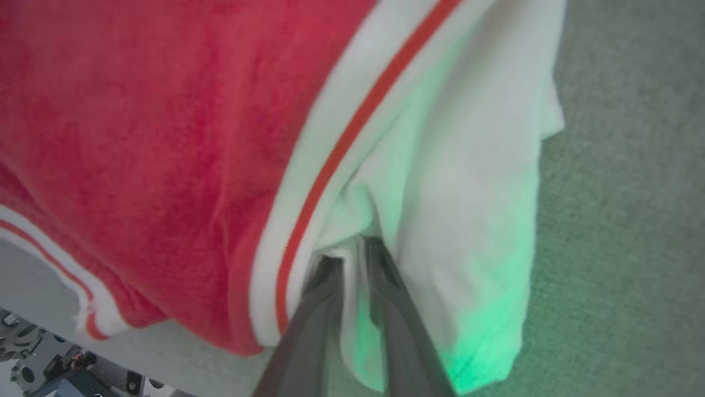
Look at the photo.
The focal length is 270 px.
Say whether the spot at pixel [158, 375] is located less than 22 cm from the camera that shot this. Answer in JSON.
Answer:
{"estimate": true}
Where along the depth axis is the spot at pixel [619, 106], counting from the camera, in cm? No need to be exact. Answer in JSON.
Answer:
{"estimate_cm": 6}
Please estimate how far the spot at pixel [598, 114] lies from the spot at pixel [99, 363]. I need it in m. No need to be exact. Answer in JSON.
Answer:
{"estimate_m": 0.52}
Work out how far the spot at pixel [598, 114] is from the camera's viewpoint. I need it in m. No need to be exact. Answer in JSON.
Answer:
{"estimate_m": 0.07}
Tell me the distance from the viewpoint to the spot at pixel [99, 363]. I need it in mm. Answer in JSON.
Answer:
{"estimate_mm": 333}
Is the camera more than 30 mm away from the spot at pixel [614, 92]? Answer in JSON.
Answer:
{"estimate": true}
